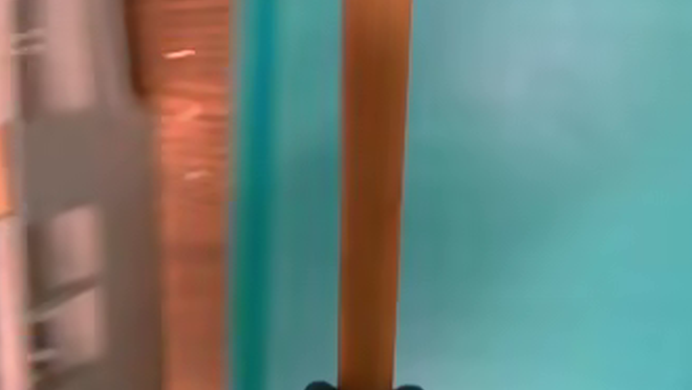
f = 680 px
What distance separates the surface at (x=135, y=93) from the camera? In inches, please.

12.1 inches

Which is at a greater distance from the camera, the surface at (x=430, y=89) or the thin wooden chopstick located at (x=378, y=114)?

the surface at (x=430, y=89)

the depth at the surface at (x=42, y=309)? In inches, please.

9.8 inches

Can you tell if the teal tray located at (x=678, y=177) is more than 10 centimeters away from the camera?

yes

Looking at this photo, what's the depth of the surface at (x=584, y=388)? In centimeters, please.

30.6 centimeters

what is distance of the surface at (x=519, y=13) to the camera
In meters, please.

0.288 meters

